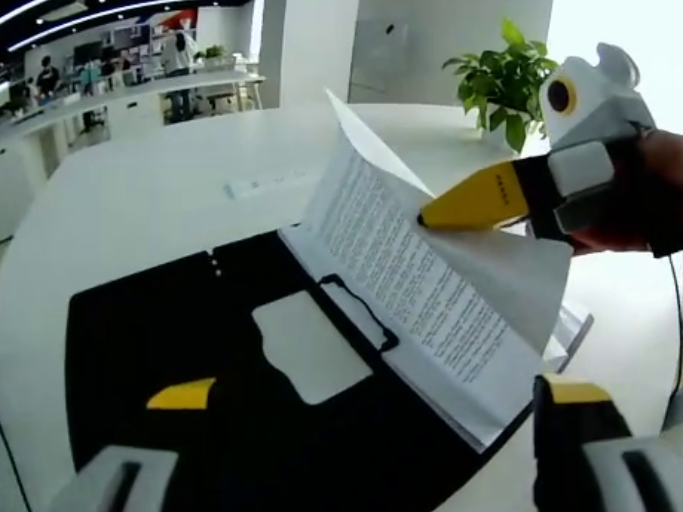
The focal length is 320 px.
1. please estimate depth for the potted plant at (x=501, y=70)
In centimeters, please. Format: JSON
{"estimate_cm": 63.3}
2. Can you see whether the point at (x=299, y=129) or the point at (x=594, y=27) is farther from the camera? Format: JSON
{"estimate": "point at (x=594, y=27)"}
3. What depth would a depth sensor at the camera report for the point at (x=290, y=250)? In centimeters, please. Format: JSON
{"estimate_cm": 33.4}
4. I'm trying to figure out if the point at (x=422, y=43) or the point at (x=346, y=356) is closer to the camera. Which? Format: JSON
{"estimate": "point at (x=346, y=356)"}
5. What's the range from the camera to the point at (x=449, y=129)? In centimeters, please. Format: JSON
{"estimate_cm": 88.3}
